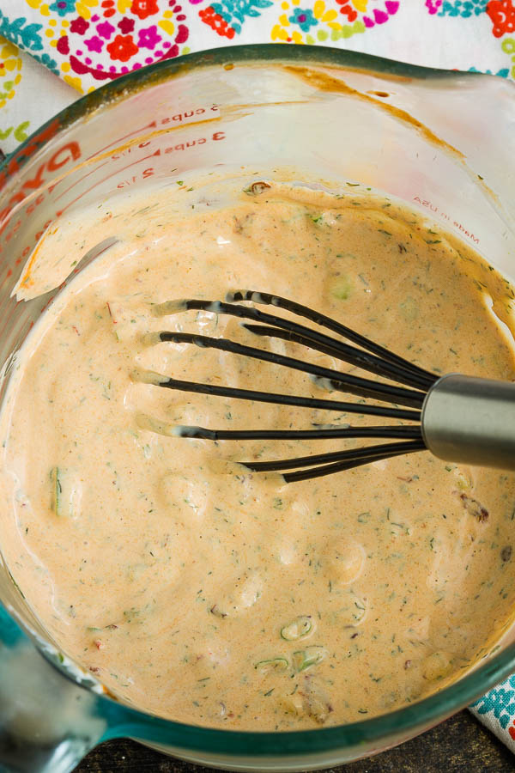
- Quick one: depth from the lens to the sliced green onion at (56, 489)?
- Approximately 31.9 cm.
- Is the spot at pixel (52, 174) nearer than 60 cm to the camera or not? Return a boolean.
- True
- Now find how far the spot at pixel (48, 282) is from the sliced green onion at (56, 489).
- Looks like 5.3 cm.
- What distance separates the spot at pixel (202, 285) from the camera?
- Depth: 33.6 cm.
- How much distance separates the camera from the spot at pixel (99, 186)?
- It's roughly 31.4 cm from the lens.
